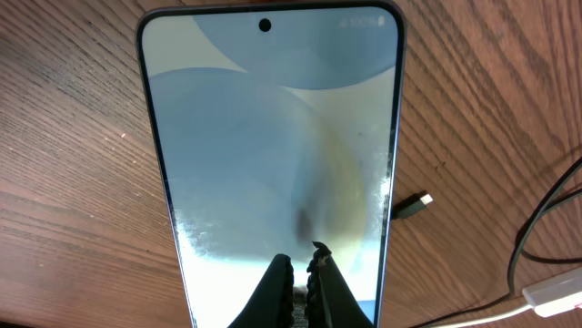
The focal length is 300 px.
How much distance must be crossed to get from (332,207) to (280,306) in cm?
3.9

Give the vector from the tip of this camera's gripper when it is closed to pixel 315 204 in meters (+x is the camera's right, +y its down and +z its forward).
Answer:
(0.008, -0.021, 0.000)

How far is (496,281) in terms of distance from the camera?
35.2cm

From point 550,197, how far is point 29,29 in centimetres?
34.7

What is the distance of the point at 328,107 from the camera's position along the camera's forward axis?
0.283ft

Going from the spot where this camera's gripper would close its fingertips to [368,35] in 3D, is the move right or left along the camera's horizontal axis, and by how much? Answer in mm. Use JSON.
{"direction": "right", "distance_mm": 22}

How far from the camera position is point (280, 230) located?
0.322 feet

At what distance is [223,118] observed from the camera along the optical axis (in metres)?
0.09

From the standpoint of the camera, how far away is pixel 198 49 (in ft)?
0.26

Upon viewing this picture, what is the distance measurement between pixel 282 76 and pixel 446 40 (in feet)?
0.36

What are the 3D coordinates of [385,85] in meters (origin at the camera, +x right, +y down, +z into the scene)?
(0.027, -0.023, 0.085)

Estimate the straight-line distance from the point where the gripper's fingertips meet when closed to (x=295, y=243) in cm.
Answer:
0.8

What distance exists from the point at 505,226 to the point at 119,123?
32.3 centimetres

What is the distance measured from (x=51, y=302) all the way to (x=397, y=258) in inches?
13.29

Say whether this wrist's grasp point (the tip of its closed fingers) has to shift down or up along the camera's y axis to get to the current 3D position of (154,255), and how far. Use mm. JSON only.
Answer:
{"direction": "down", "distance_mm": 42}

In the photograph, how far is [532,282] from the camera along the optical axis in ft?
1.20

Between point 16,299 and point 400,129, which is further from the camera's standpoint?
point 16,299

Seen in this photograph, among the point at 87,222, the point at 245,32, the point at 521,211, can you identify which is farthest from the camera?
the point at 521,211

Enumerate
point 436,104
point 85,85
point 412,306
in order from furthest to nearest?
point 412,306 > point 436,104 > point 85,85

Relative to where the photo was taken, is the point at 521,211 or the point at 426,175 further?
the point at 521,211

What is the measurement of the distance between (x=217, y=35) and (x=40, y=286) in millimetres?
308

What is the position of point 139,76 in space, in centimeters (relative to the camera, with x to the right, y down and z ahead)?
(-7.5, -4.3, 14.5)

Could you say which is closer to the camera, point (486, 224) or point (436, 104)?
point (436, 104)

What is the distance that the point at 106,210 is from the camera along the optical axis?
20.4 centimetres

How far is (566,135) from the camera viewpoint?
203 millimetres

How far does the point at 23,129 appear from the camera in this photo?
157 mm

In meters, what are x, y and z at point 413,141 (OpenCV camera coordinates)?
(0.079, -0.015, 0.191)
